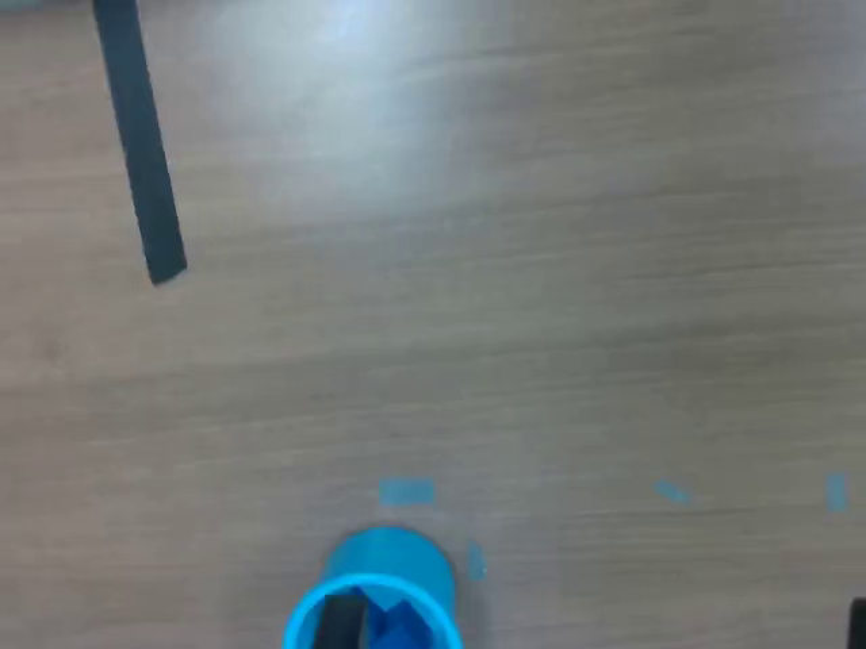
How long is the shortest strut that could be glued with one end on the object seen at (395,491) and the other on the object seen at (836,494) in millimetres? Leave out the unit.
230

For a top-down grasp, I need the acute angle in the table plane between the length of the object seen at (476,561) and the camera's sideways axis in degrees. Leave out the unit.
89

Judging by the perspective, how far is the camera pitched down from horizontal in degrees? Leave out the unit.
75

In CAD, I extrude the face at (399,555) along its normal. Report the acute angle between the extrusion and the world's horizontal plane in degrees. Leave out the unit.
7

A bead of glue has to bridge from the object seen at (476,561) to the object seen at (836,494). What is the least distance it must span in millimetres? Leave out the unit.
204

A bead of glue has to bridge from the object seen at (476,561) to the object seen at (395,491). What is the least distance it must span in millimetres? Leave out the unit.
36

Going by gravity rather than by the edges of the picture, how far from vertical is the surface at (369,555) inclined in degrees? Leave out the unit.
7

